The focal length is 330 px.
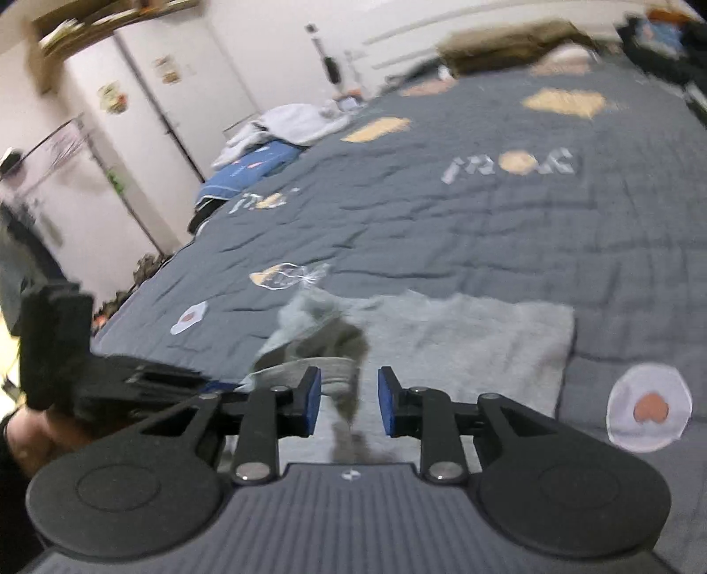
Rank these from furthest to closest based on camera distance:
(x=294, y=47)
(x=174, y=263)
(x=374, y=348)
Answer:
(x=294, y=47), (x=174, y=263), (x=374, y=348)

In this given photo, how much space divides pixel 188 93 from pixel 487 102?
6.846 feet

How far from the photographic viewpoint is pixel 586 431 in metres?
0.154

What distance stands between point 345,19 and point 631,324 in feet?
6.914

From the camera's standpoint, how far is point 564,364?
0.608 feet

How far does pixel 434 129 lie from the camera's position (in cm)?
68.4

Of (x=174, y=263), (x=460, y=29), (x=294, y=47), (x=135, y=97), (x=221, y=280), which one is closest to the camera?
(x=221, y=280)

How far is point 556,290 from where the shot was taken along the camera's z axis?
0.243 m

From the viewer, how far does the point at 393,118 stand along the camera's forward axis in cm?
93.6

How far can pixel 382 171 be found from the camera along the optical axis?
588 mm

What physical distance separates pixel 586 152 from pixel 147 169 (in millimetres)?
2218

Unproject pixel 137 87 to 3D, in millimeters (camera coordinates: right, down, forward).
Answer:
(-1414, -1393, 1503)

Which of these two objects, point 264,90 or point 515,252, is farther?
point 264,90

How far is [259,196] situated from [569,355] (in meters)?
0.787

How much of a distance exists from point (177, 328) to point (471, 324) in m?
0.442

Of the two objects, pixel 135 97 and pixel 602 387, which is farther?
pixel 135 97

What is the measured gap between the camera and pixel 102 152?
159.3cm

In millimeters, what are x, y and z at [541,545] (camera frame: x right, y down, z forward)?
(29, 38, 33)

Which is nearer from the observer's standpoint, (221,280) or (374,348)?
(374,348)

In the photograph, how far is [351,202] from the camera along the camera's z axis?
53.3 cm

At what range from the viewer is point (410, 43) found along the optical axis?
1365mm

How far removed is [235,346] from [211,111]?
2308 mm

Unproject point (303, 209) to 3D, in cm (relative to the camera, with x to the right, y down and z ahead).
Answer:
(-9.0, -16.9, 61.5)
